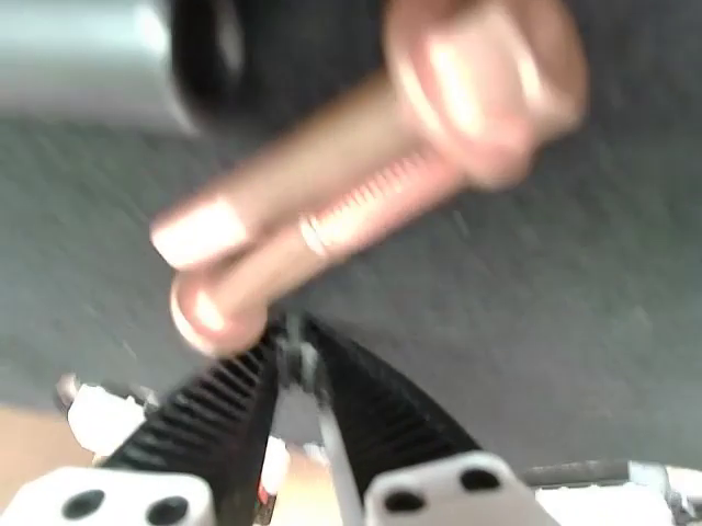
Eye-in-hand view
Input: Straight-line distance, the blurred copper-coloured hex-headed bolt at (362, 186) to the spot at pixel (267, 98)? [meters] Reply in plain English.
Output: Straight-line distance, the blurred copper-coloured hex-headed bolt at (362, 186) to the spot at pixel (267, 98): 0.025 meters.
Input: Which one is less deep in the scene, the blurred copper-coloured hex-headed bolt at (362, 186) or the spot at pixel (470, 345)? Answer in a sentence.
Output: Checking the blurred copper-coloured hex-headed bolt at (362, 186) against the spot at pixel (470, 345), the one with less depth is the blurred copper-coloured hex-headed bolt at (362, 186).
Input: Report the point-to-point distance between the spot at pixel (629, 373) and the spot at pixel (629, 355). [meters] Answer in a sentence.
Output: The straight-line distance between the spot at pixel (629, 373) and the spot at pixel (629, 355) is 0.007 meters.
Input: Quick sanity check: the spot at pixel (629, 355) more than 0.2 meters out from the camera? Answer yes or no.
Output: no
Input: Checking: how far is the spot at pixel (415, 166) from my camera right now? [meters] Answer in a sentence.
Output: The depth at the spot at pixel (415, 166) is 0.073 meters.
Input: What's the distance from my viewpoint to the spot at pixel (365, 380)? [meters] Answer in a sentence.
Output: From where the picture was taken, the spot at pixel (365, 380) is about 0.103 meters away.
Input: Work out how far the spot at pixel (465, 400) is from the camera's viewpoint. [meters] Answer in a sentence.
Output: The camera is separated from the spot at pixel (465, 400) by 0.146 meters.
